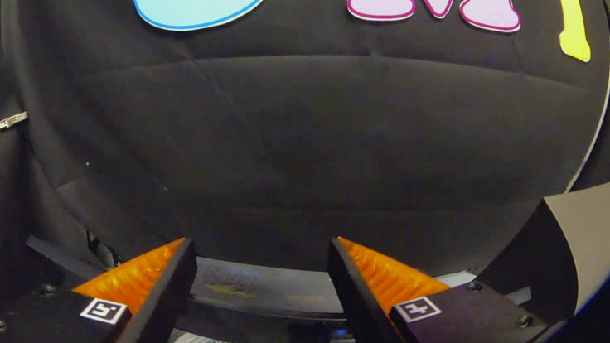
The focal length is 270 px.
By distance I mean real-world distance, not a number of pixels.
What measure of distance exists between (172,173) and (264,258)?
1.273 feet

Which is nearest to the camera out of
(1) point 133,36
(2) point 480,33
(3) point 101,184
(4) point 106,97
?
(2) point 480,33

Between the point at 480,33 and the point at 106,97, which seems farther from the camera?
the point at 106,97

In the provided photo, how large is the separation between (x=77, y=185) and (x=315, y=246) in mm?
748

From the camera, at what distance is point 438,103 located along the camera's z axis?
0.439 meters

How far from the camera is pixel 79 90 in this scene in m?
0.456

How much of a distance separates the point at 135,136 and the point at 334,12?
0.511m

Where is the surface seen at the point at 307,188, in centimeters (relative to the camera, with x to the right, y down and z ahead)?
(0.7, 4.2, 57.4)

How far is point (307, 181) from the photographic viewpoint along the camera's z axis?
56.2 centimetres

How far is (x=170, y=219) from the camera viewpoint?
2.279ft

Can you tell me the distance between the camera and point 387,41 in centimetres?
38.2

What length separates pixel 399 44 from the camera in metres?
0.382

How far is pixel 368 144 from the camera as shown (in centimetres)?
50.0

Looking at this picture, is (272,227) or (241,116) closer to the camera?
(241,116)

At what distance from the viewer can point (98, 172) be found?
2.048 ft

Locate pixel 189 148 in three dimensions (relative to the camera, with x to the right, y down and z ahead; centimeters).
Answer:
(-24.3, -5.2, 53.5)

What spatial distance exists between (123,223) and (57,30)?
727 millimetres
